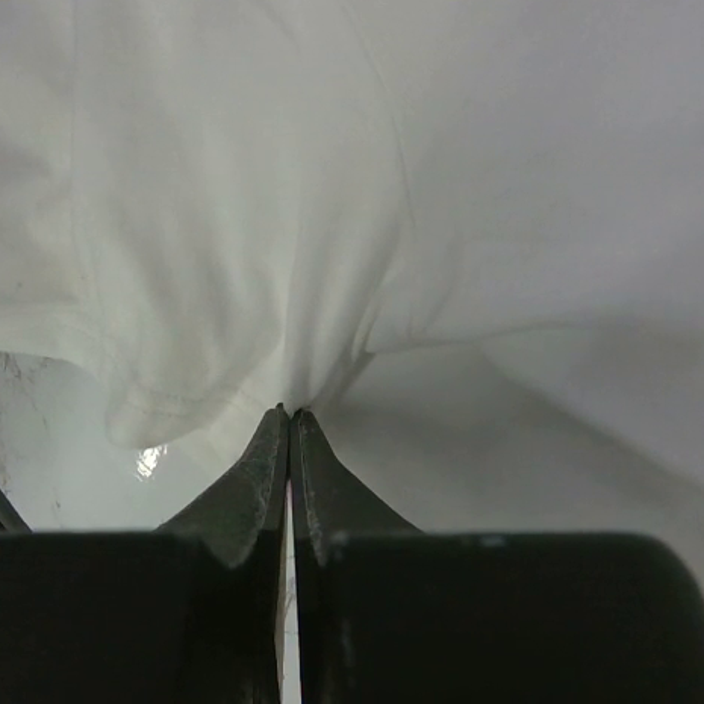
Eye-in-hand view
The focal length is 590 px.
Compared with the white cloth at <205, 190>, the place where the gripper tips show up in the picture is lower.
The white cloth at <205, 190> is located 0.06 m from the end effector's fingertips.
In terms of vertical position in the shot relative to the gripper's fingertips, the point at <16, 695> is further down.
